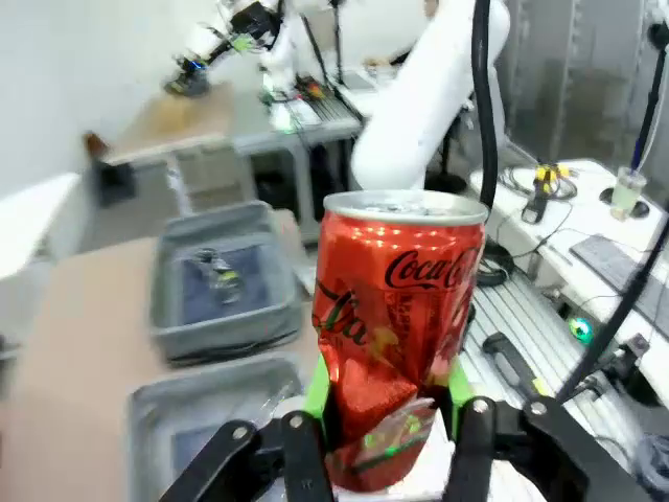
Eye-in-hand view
<question>I need the actual distance from the point at (x=58, y=204) to the red can near (x=396, y=336), not the on-screen one. (in millimetres)</question>
<answer>1302</answer>
<question>whats closer to the camera the red can near (x=396, y=336) or the point at (x=58, y=204)</question>
<answer>red can near (x=396, y=336)</answer>
<question>In this picture, how far from the camera is the point at (x=221, y=361) (millimetres)?</question>
<answer>513</answer>
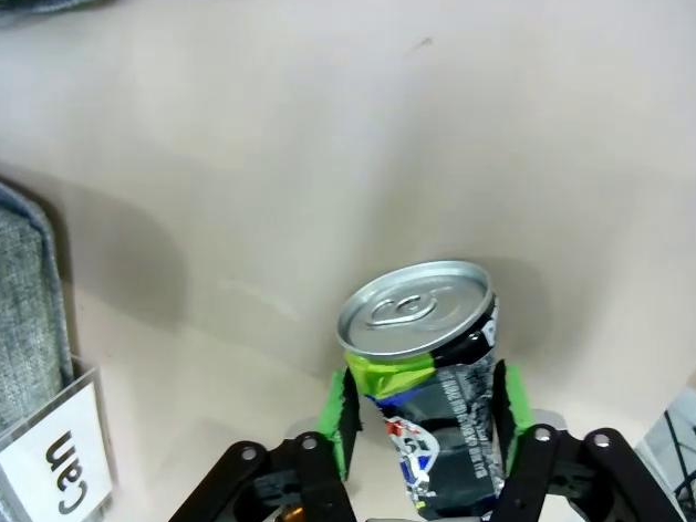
<question>I need the actual distance from the point at (x=479, y=49) to the dark printed can near (x=422, y=348), not the on-screen one. (in millimetres)</question>
<answer>92</answer>
<question>whats closer to the camera the point at (x=481, y=221) or the dark printed can near (x=422, y=348)</question>
<answer>dark printed can near (x=422, y=348)</answer>
<question>In this picture, how far from the camera is the point at (x=246, y=131) (millimetres)?</question>
<answer>126</answer>
